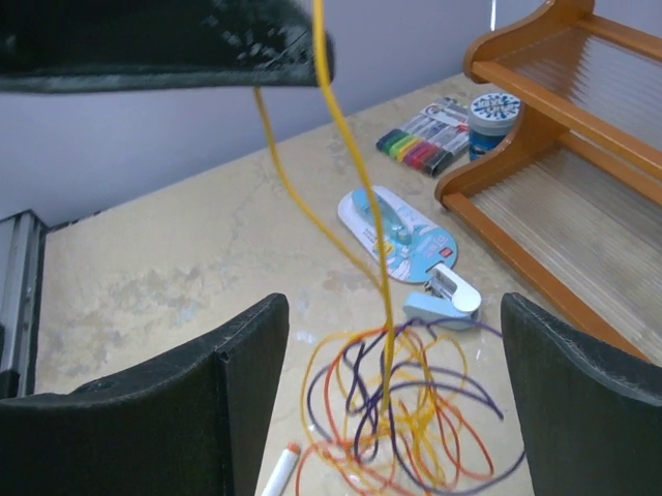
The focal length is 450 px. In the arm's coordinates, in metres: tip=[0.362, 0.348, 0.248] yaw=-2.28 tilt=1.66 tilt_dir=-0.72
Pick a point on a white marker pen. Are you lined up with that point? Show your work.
White marker pen: pixel (284, 467)
Spot straight below the gripper: below the picture
Gap right in the picture ≈ -0.115 m
Gap up in the picture ≈ 0.025 m
Picture right, in the arm's axes = (cos(yaw), sin(yaw)) = (cos(-2.28), sin(-2.28)) = (-0.651, -0.759)
Picture up, in the arm's axes = (-sin(yaw), cos(yaw)) = (0.759, -0.651)
Move = gap right × picture right + gap up × picture up = -0.115 × (-0.651, -0.759) + 0.025 × (0.759, -0.651) = (0.094, 0.071) m
New position = tip + move = (0.362, 0.348) + (0.094, 0.071) = (0.456, 0.419) m
Distance to move = √(0.094² + 0.071²) = 0.118 m
Lined up (within 0.02 m)? 0.118 ≥ 0.02, so no
